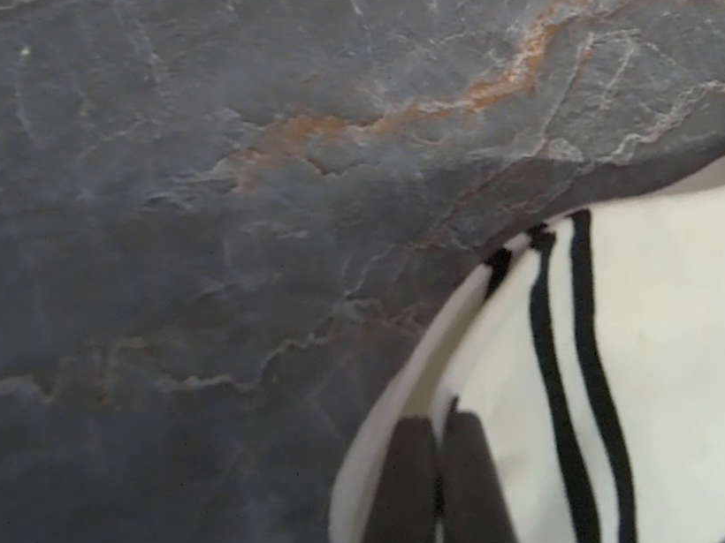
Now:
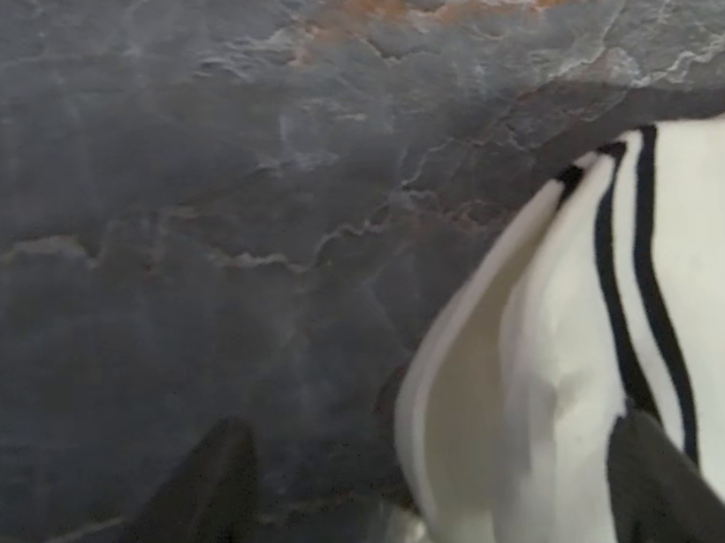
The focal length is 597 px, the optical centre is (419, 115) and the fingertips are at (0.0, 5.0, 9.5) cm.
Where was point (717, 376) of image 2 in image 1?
[660, 454]
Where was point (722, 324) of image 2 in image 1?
[668, 401]
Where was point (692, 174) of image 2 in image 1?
[631, 253]
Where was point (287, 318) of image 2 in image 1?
[235, 436]
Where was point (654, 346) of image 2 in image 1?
[594, 426]
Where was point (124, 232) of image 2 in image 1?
[76, 367]
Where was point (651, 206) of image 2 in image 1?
[590, 288]
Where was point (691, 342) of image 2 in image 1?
[633, 421]
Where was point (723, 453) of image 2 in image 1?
[665, 532]
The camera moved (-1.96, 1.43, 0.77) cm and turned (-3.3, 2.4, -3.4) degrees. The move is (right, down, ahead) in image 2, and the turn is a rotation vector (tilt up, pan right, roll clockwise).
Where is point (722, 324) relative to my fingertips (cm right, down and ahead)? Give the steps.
Same point in image 1: (668, 401)
Lens distortion: small
With the camera's turn undone = (668, 401) rotated by (3.3, -2.4, 3.4) degrees = (618, 369)
Disparity in x = 618 - 722 = -104 px
Pixels from centre = 618 - 419 = 199 px
Depth = (focal length × move right - pixels from centre × move ahead) / disparity = (597 × (-1.96) - 199 × 0.77) / (-104) = (-1170.12 - 153.23) / (-104) = -1323.35 / (-104) = 12.7 cm
Right of the camera ≈ 6.4 cm
Down from the camera ≈ 4.2 cm
From the fingertips = (right, down, depth) - fingertips = (6.4, 4.2, 12.7) - (0.0, 5.0, 9.5) = (6.4, -0.8, 3.2) cm
Between the fingers? no
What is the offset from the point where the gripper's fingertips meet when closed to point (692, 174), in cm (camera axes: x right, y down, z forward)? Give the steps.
Same point in image 1: (631, 253)
Lens distortion: small
With the camera's turn undone = (631, 253) rotated by (3.3, -2.4, 3.4) degrees = (594, 227)
Disparity in x = 594 - 692 = -98 px
Pixels from centre = 594 - 419 = 175 px
Depth = (focal length × move right - pixels from centre × move ahead) / disparity = (597 × (-1.96) - 175 × 0.77) / (-98) = (-1170.12 - 134.75) / (-98) = -1304.87 / (-98) = 13.3 cm
Right of the camera = (x - centre x) × depth / focal length = (692 - 419) × 13.3 / 597 = 6.1 cm
Down from the camera = (y - centre y) × depth / focal length = (174 - 115) × 13.3 / 597 = 1.3 cm
From the fingertips = (right, down, depth) - fingertips = (6.1, 1.3, 13.3) - (0.0, 5.0, 9.5) = (6.1, -3.7, 3.8) cm
Between the fingers? no
